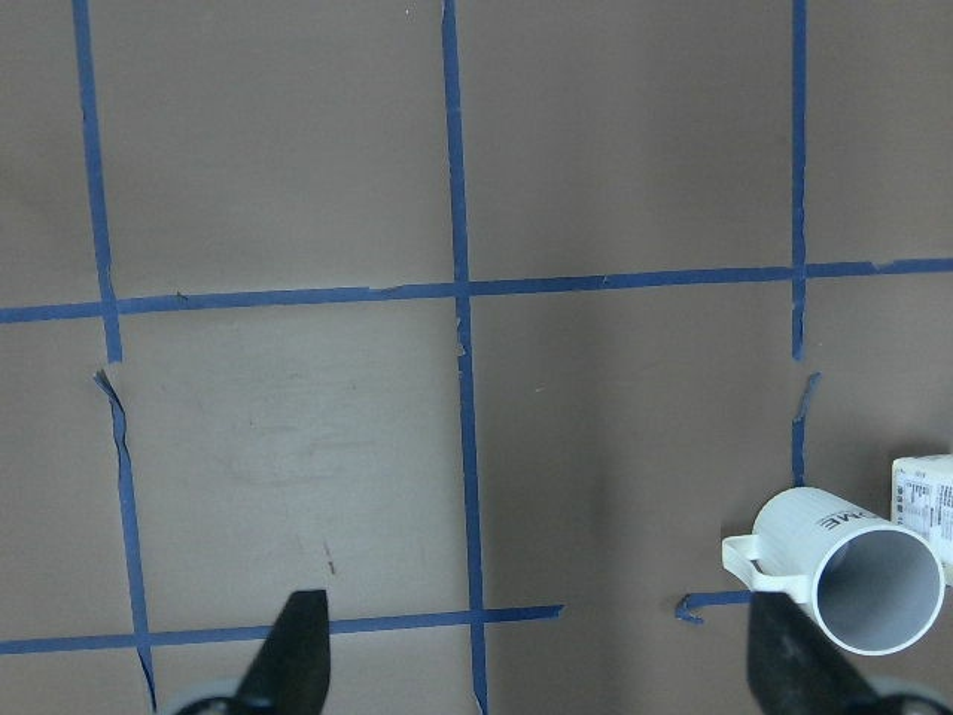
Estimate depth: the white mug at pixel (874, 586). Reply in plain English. The white mug at pixel (874, 586) sits about 46.2 centimetres away.
